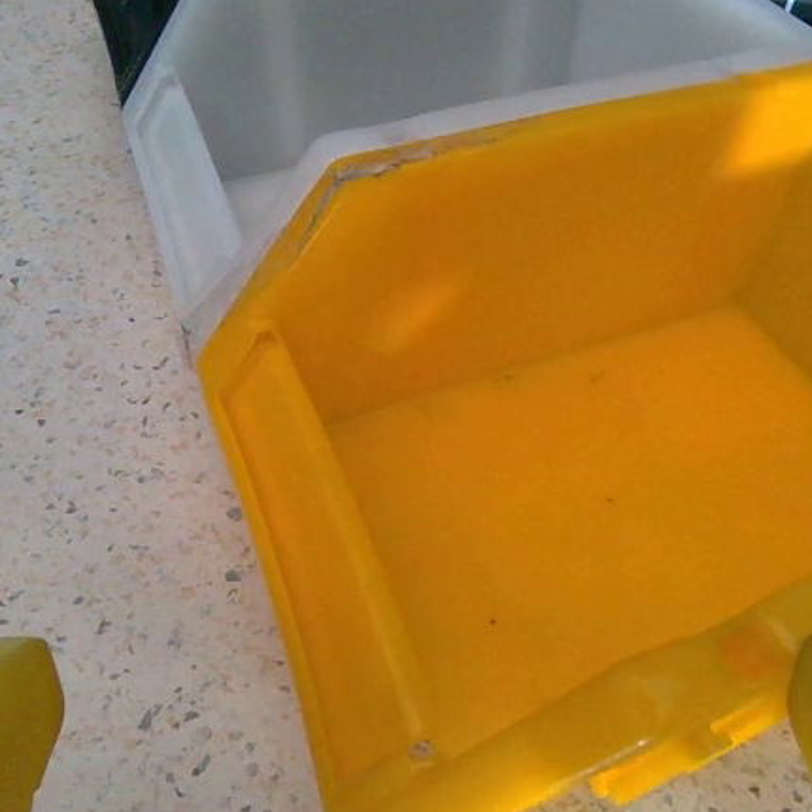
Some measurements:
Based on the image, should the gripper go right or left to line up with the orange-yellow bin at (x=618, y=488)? right
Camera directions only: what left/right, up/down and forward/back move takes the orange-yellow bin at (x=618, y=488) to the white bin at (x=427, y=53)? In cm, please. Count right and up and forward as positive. -4.9, 15.0, 7.4
